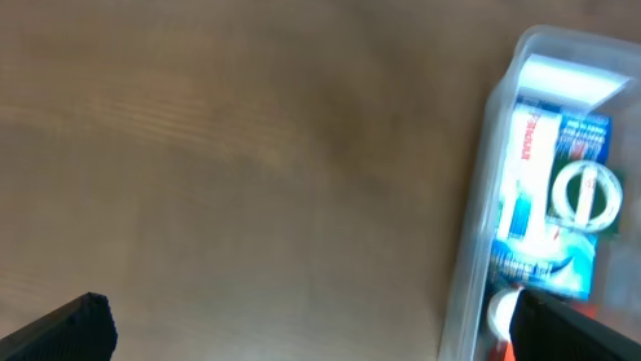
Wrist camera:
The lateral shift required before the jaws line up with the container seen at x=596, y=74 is 273 millimetres to the right.
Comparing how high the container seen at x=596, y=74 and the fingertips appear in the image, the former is higher.
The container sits 385 millimetres from the camera.
